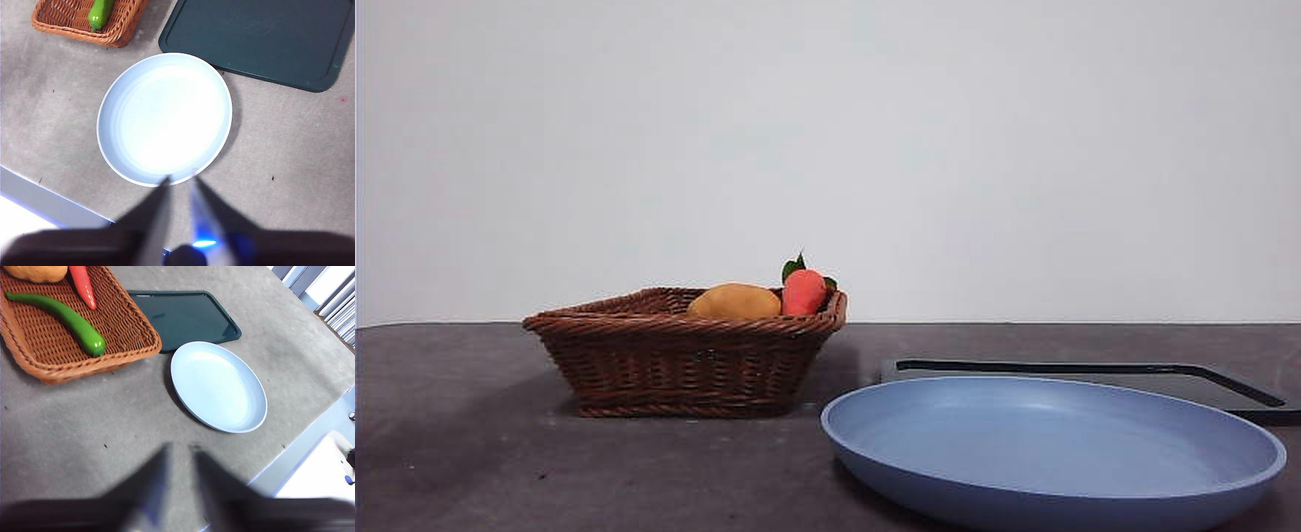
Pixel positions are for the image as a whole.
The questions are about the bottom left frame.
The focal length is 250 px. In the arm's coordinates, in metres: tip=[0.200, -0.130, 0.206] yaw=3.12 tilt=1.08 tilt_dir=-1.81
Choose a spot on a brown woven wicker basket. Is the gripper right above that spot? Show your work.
Brown woven wicker basket: pixel (130, 327)
Where the gripper would land: (113, 529)
Offset right in the image ≈ -0.030 m, ignoring height (the point only appears right of the landing spot because of the viewpoint)
Offset up in the image ≈ 0.280 m
Image right, in the arm's axes = (cos(yaw), sin(yaw)) = (cos(3.12), sin(3.12)) = (-1.000, 0.022)
Image up, in the arm's axes = (-sin(yaw), cos(yaw)) = (-0.022, -1.000)
Move = offset right × image right + offset up × image up = -0.030 × (-1.000, 0.022) + 0.280 × (-0.022, -1.000) = (0.024, -0.281) m
New position = tip + move = (0.200, -0.130) + (0.024, -0.281) = (0.224, -0.411) m
Length of the move = √(0.024² + (-0.281)²) = 0.282 m
Lined up (within 0.02 m)? 0.282 ≥ 0.02, so no
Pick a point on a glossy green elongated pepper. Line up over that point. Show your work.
Glossy green elongated pepper: pixel (61, 316)
Where the gripper would land: (113, 529)
Offset right in the image ≈ -0.128 m
Offset up in the image ≈ 0.261 m
Image right, in the arm's axes = (cos(yaw), sin(yaw)) = (cos(3.12), sin(3.12)) = (-1.000, 0.022)
Image up, in the arm's axes = (-sin(yaw), cos(yaw)) = (-0.022, -1.000)
Move = offset right × image right + offset up × image up = -0.128 × (-1.000, 0.022) + 0.261 × (-0.022, -1.000) = (0.122, -0.264) m
New position = tip + move = (0.200, -0.130) + (0.122, -0.264) = (0.322, -0.394) m
Length of the move = √(0.122² + (-0.264)²) = 0.291 m
Lined up already (within 0.02 m)? 0.291 ≥ 0.02, so no
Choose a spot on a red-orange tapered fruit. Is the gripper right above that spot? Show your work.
Red-orange tapered fruit: pixel (83, 285)
Where the gripper would land: (113, 529)
Offset right in the image ≈ -0.117 m
Offset up in the image ≈ 0.344 m
Image right, in the arm's axes = (cos(yaw), sin(yaw)) = (cos(3.12), sin(3.12)) = (-1.000, 0.022)
Image up, in the arm's axes = (-sin(yaw), cos(yaw)) = (-0.022, -1.000)
Move = offset right × image right + offset up × image up = -0.117 × (-1.000, 0.022) + 0.344 × (-0.022, -1.000) = (0.109, -0.347) m
New position = tip + move = (0.200, -0.130) + (0.109, -0.347) = (0.309, -0.477) m
Length of the move = √(0.109² + (-0.347)²) = 0.364 m
Lined up (within 0.02 m)? 0.364 ≥ 0.02, so no
